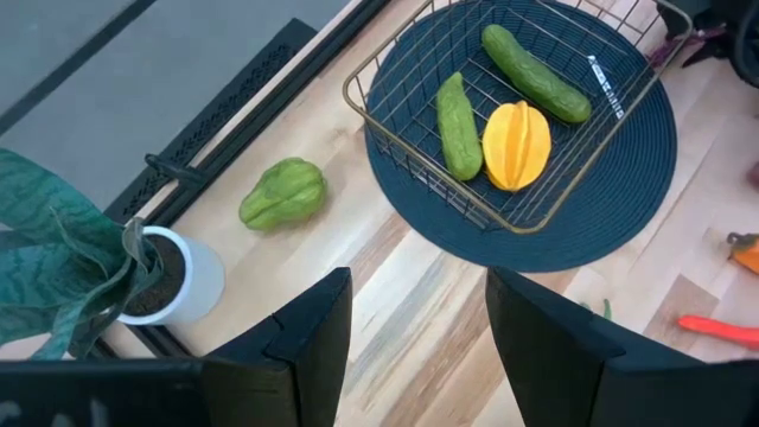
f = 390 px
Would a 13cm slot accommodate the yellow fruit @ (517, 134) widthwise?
Yes.
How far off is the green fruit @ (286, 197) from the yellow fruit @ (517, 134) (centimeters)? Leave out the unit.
26
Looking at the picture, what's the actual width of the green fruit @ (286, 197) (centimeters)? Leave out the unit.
6
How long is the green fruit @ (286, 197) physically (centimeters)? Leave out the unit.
10
